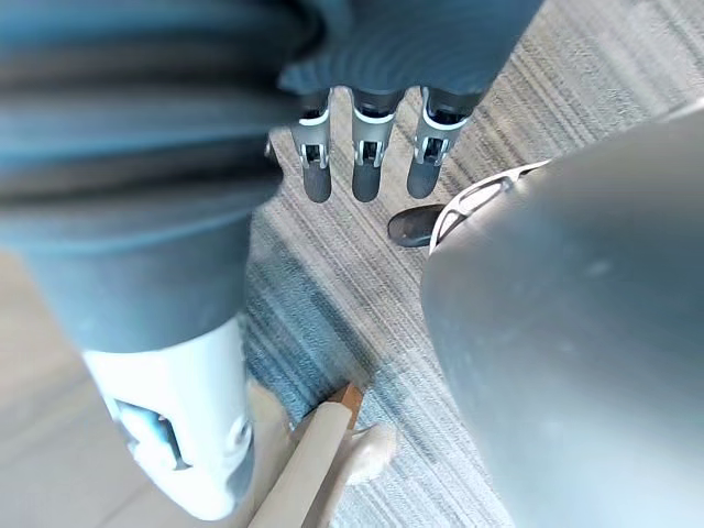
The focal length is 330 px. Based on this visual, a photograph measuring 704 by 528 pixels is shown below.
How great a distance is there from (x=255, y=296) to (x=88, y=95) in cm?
61.0

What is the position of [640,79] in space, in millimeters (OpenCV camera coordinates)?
(466, -309, 509)

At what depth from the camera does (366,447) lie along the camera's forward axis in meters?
0.49

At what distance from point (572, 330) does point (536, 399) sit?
0.02 metres

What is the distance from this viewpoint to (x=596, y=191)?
0.385 feet

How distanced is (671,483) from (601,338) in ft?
0.11

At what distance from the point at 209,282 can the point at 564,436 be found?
0.10 metres

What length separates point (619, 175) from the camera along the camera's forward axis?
115 millimetres

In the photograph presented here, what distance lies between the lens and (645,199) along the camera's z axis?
3.97 inches

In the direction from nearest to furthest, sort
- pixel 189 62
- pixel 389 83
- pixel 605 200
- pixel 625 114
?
1. pixel 189 62
2. pixel 389 83
3. pixel 605 200
4. pixel 625 114

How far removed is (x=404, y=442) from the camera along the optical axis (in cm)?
62.7

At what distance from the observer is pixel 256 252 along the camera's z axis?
0.63 metres

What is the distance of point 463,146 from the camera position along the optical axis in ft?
1.82

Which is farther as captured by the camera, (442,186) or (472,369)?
(442,186)

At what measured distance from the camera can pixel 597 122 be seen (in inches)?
20.64

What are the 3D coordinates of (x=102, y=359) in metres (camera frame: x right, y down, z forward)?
(-0.051, 0.018, 0.071)

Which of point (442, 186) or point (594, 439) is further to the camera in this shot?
point (442, 186)

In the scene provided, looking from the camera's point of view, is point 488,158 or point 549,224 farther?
point 488,158

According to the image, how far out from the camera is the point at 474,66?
74 millimetres

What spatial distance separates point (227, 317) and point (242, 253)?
16mm

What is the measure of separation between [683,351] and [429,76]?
84mm

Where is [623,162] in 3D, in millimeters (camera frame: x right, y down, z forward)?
(101, -41, 119)

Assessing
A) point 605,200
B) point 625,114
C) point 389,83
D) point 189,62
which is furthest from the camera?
point 625,114
